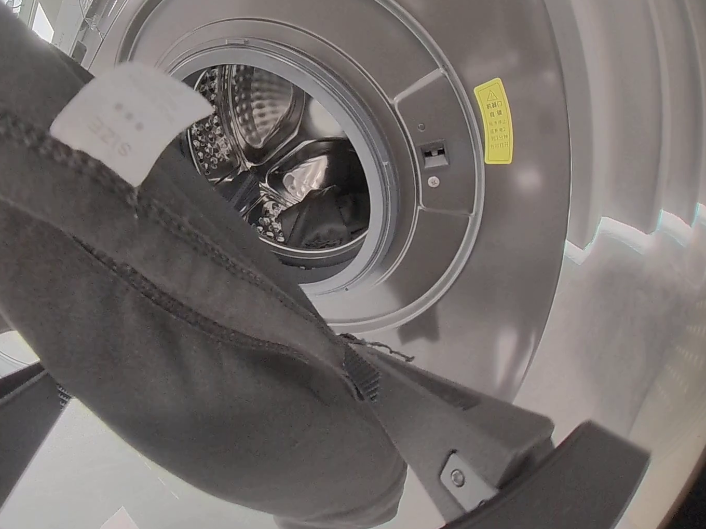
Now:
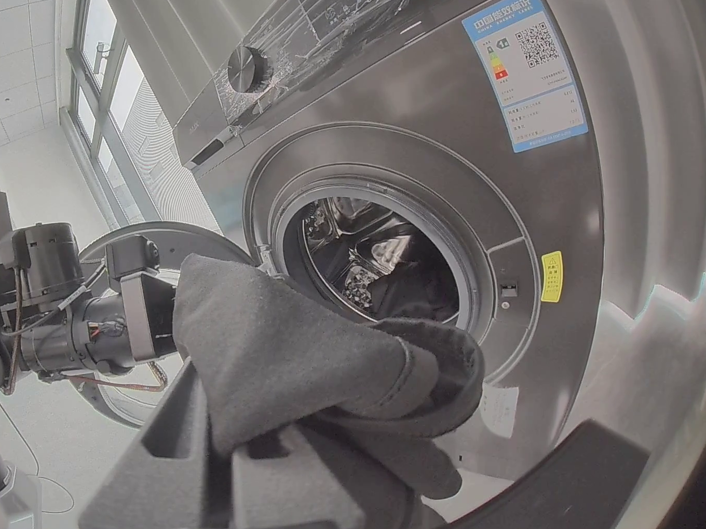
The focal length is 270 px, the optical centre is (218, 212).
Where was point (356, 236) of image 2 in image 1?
[266, 166]
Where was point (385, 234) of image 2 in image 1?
[296, 159]
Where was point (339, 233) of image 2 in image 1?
[248, 166]
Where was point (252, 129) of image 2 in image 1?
[106, 15]
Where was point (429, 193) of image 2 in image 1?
[303, 35]
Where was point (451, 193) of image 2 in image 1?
[330, 26]
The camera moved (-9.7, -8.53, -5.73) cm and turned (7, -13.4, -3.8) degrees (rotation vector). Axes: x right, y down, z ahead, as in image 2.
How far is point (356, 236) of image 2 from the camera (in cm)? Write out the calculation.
Same point in image 1: (266, 166)
Lens distortion: too large to triangulate
Depth by eye ≈ 66.4 cm
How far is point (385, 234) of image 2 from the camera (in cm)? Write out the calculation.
Same point in image 1: (296, 159)
Lens distortion: too large to triangulate
Depth by eye ≈ 59.4 cm
